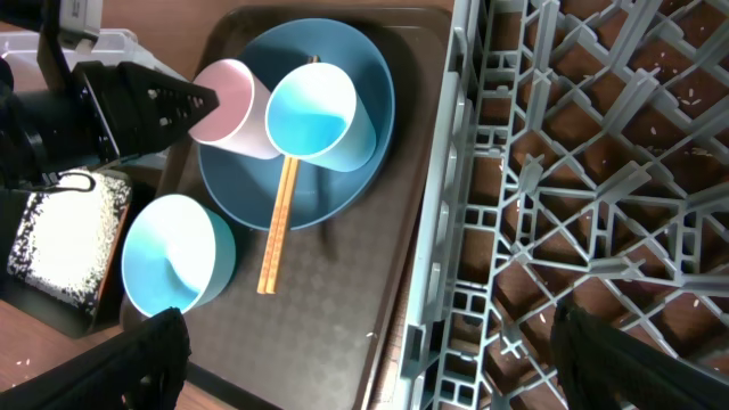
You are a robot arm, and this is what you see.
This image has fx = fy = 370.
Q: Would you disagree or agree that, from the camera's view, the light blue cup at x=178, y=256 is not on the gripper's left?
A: Disagree.
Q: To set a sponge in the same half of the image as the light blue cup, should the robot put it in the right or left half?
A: Left.
